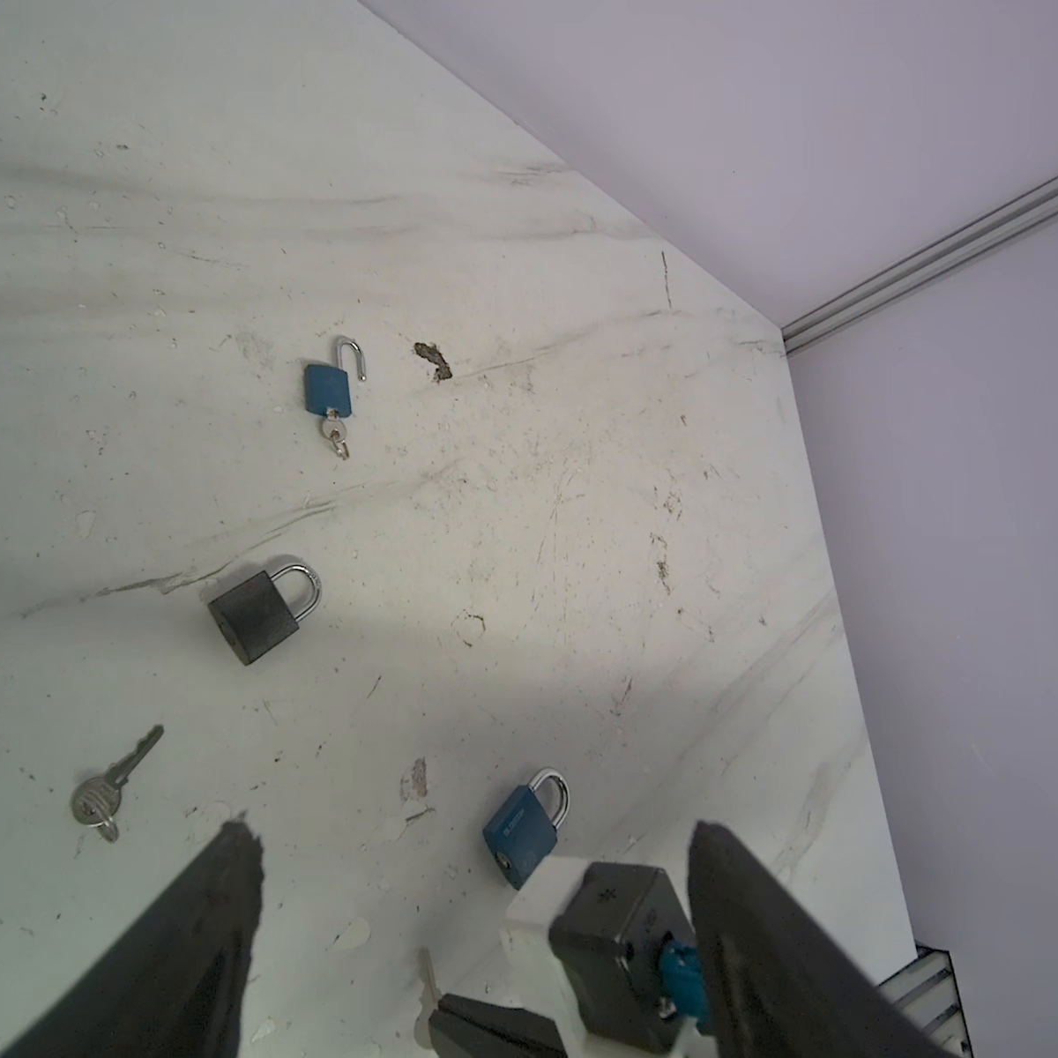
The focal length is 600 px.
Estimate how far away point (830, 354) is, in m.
0.830
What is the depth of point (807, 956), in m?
0.068
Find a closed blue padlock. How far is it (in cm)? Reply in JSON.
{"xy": [522, 830], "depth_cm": 32.9}
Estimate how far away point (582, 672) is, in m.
0.412
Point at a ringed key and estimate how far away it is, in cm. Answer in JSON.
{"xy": [99, 800], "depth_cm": 23.0}
